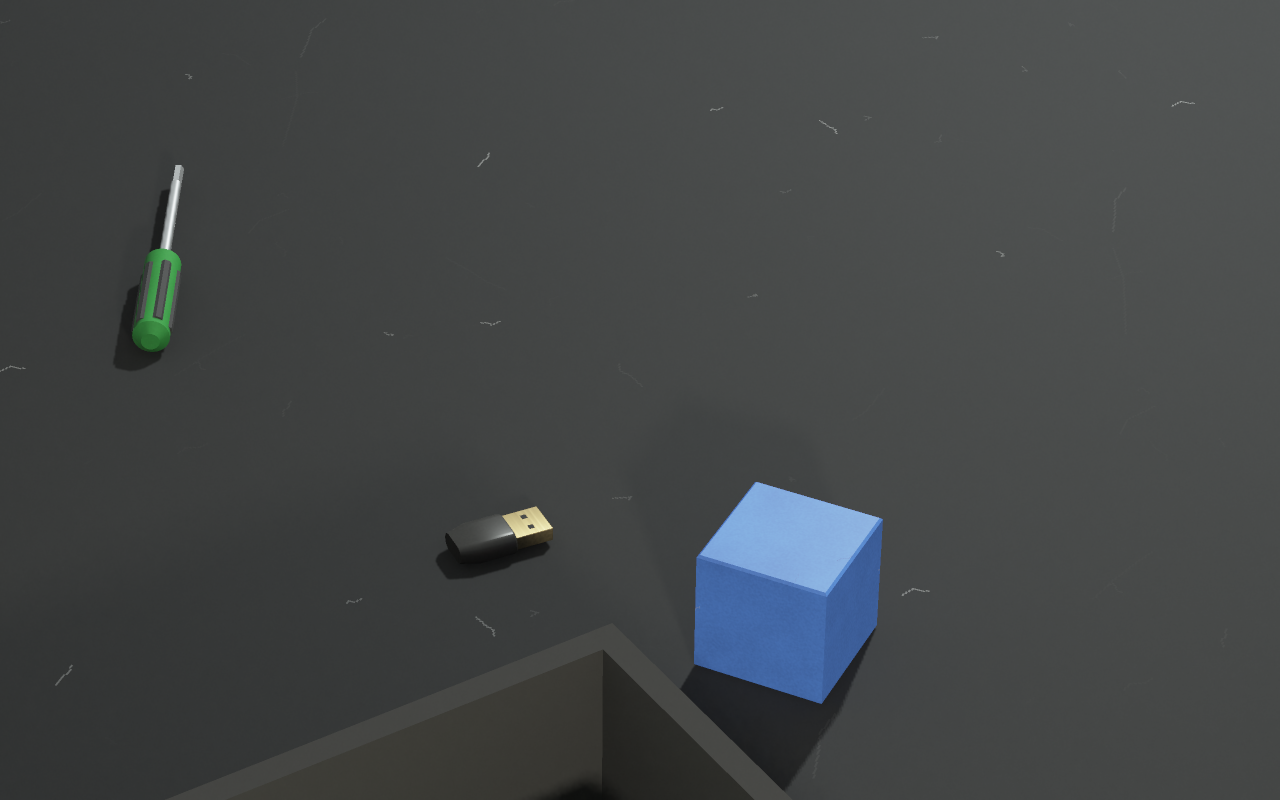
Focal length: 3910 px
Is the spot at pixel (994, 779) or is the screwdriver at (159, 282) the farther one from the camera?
The screwdriver at (159, 282)
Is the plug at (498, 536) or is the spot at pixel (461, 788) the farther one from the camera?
The plug at (498, 536)
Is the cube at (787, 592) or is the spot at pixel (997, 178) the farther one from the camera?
The spot at pixel (997, 178)
